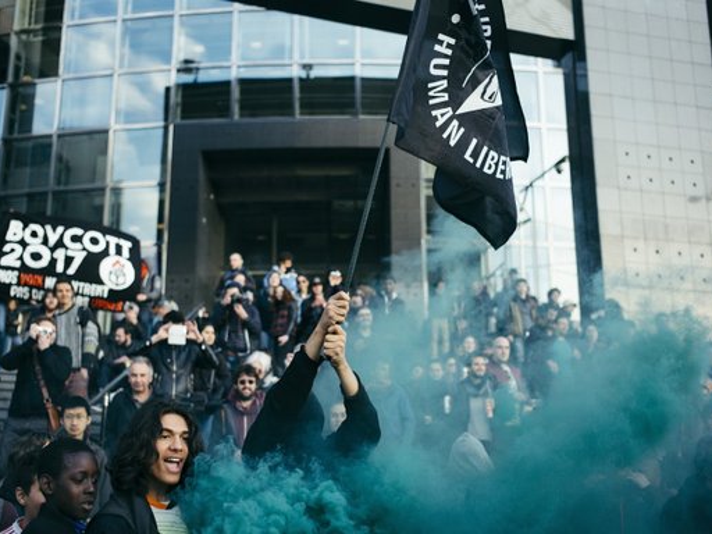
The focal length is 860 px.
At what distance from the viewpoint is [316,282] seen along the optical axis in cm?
1097

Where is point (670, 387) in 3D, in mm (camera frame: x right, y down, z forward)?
(1742, 666, 4818)

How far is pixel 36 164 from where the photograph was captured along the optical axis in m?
21.0

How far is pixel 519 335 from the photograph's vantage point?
422 inches

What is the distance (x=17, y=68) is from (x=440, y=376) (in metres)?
17.2

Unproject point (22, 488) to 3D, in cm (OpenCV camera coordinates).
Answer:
(-160, 107, 406)

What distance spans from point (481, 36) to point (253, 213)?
17533 mm

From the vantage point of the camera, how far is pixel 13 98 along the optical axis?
21.6 metres

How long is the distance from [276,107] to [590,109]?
844 centimetres

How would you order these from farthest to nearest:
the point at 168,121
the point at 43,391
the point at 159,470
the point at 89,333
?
the point at 168,121 → the point at 89,333 → the point at 43,391 → the point at 159,470

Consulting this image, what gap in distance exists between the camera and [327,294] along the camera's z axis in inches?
473

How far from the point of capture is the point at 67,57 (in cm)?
2154

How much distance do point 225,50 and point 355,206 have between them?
193 inches

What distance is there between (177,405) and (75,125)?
19314 mm

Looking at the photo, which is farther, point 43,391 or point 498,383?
point 498,383

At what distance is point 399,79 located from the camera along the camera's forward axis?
164 inches

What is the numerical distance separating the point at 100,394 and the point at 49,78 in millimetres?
14843

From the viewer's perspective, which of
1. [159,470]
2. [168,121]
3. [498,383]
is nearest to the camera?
[159,470]

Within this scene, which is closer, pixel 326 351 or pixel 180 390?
pixel 326 351

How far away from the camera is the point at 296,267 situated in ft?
71.7

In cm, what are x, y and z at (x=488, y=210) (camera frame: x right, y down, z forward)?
(74, -32, 484)

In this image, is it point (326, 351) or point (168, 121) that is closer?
point (326, 351)

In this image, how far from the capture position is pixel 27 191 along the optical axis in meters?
21.0
